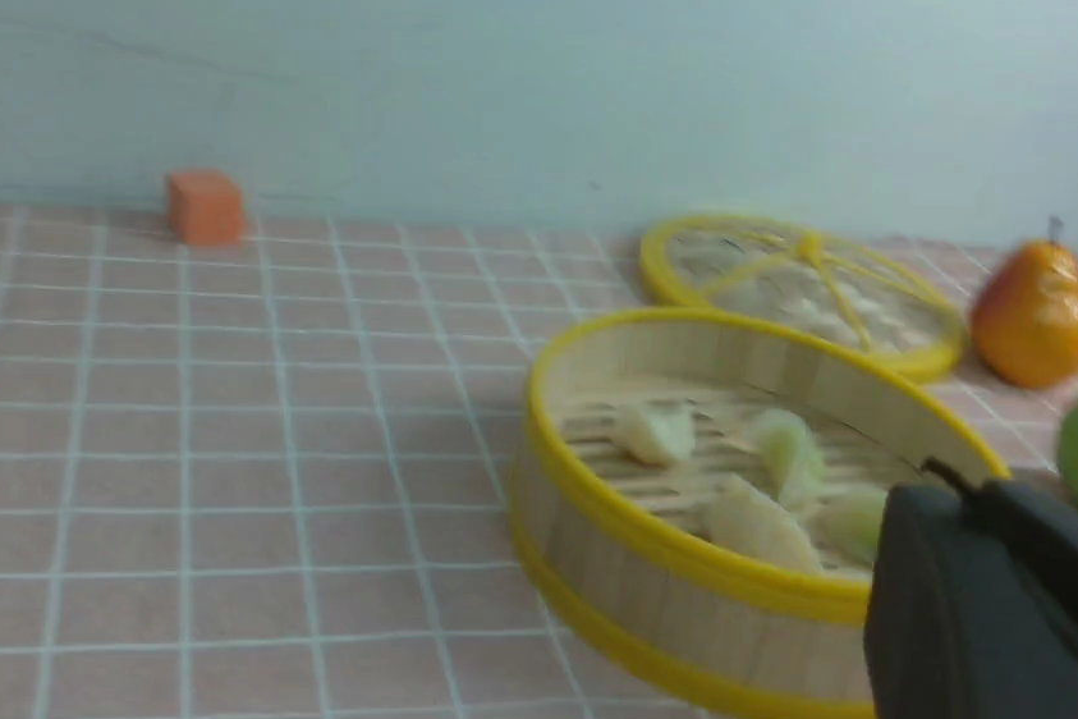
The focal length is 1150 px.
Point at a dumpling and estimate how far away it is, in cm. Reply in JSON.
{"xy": [654, 433], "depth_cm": 54.6}
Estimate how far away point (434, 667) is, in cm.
45.1
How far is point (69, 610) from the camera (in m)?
0.443
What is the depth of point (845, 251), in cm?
86.0
